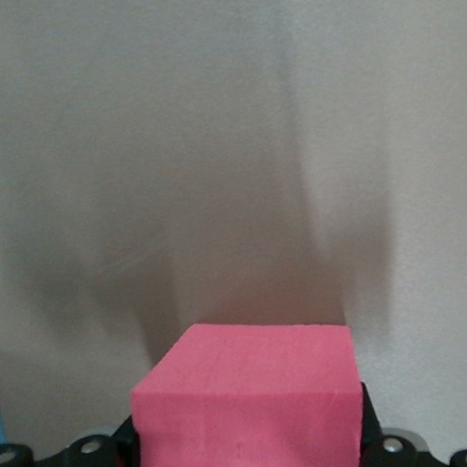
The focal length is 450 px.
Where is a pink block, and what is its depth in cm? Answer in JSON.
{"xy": [247, 412], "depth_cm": 11.0}
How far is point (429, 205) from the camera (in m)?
0.161
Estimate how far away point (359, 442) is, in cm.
11.8
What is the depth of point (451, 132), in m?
0.156
